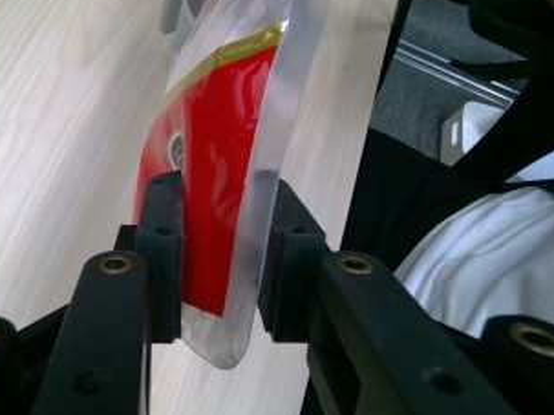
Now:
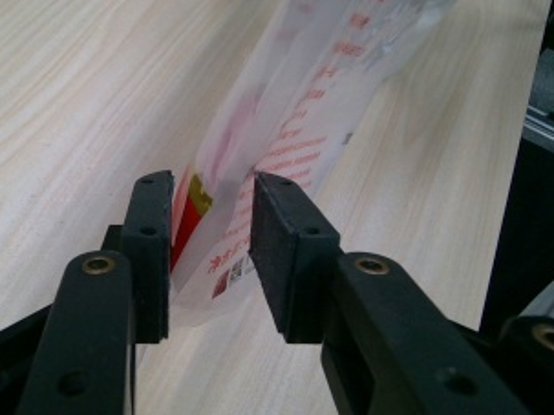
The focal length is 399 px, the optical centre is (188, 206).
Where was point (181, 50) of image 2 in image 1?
[82, 133]
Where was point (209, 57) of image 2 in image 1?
[106, 136]
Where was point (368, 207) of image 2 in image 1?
hidden
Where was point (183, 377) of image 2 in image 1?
hidden
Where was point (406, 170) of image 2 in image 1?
hidden
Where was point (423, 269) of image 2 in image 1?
hidden
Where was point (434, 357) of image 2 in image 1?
on the gripper
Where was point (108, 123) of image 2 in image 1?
[29, 214]
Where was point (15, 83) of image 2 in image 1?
out of view
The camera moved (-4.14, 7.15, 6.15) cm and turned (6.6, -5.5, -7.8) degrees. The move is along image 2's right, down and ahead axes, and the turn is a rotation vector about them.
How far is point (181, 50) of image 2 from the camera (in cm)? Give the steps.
Match in image 1: (82, 133)
Lens distortion: small
Corrected for the turn = (82, 133) rotated by (-6.6, 5.5, 7.8) degrees = (131, 170)
Parallax in y = 170 - 50 = 120 px
Pixels from centre = 170 - 206 = -36 px
Depth = (focal length * move down - pixels from centre * move ahead) / parallax = (399 * 7.15 - (-36) * 6.15) / 120 = (2852.85 - (-221.4)) / 120 = 3074.25 / 120 = 25.6 cm
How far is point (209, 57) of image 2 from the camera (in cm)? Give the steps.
Match in image 1: (106, 136)
Lens distortion: small
Corrected for the turn = (106, 136) rotated by (-6.6, 5.5, 7.8) degrees = (153, 176)
Parallax in y = 176 - 57 = 119 px
Pixels from centre = 176 - 206 = -30 px
Depth = (focal length * move down - pixels from centre * move ahead) / parallax = (399 * 7.15 - (-30) * 6.15) / 119 = (2852.85 - (-184.5)) / 119 = 3037.35 / 119 = 25.5 cm
